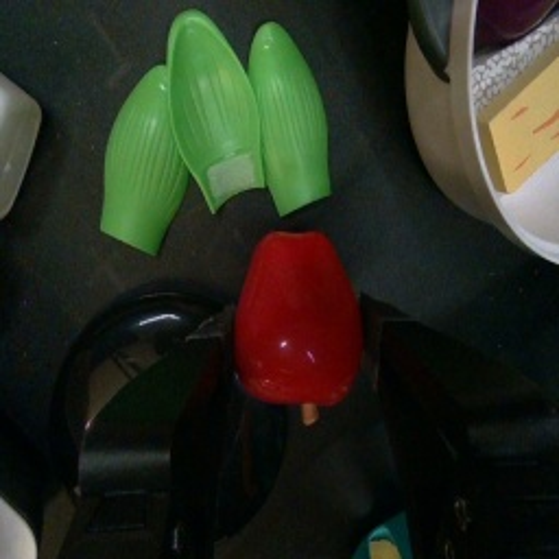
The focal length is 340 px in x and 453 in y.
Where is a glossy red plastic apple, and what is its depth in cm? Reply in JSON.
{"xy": [298, 322], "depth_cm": 11.2}
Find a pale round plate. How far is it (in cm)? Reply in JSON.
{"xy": [439, 132], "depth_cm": 12.0}
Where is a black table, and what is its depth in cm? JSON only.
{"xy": [66, 274], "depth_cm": 14.6}
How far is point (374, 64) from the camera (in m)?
0.14
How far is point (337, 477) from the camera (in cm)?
19.0
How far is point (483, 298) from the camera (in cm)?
17.5
